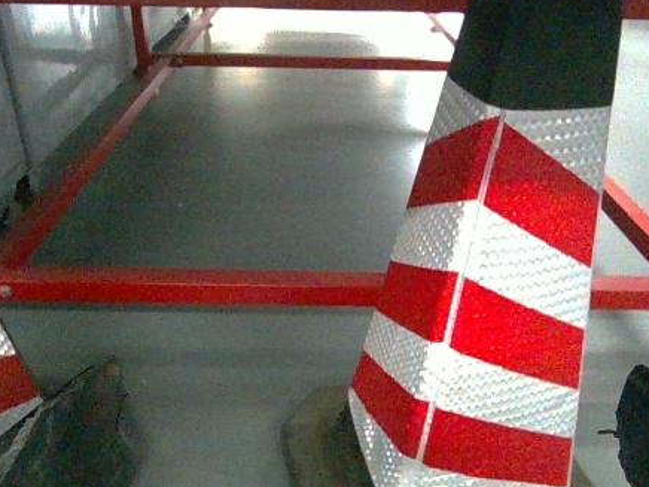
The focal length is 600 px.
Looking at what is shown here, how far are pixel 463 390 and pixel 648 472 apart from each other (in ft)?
1.484

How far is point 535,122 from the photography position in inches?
17.36

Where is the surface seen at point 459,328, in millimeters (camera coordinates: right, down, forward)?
(112, 71, 502)

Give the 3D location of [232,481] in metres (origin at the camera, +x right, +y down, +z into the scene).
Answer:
(-0.114, 0.297, 0.738)

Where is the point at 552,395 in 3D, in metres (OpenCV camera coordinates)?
(0.212, 0.142, 0.558)

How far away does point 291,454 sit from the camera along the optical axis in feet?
2.470

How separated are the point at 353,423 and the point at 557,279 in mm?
335

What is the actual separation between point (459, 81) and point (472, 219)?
11.1 centimetres

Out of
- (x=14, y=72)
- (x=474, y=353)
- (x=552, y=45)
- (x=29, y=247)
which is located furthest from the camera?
(x=14, y=72)

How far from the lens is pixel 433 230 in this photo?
0.517 meters

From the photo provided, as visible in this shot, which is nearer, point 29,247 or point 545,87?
point 545,87

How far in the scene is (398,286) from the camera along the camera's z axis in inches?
23.21

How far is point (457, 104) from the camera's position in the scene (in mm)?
481

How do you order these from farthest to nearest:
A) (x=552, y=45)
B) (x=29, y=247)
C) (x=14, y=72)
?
(x=14, y=72) → (x=29, y=247) → (x=552, y=45)

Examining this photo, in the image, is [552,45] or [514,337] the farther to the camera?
[514,337]

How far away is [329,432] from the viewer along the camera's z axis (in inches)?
30.62

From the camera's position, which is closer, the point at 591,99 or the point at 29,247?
the point at 591,99

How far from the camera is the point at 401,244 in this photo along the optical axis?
0.587 meters

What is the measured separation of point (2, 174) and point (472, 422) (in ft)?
3.431

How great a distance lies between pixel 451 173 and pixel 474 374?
177 millimetres

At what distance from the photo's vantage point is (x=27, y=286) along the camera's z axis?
85.8cm

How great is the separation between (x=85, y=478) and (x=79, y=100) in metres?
1.655

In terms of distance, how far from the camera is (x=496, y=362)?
524 millimetres
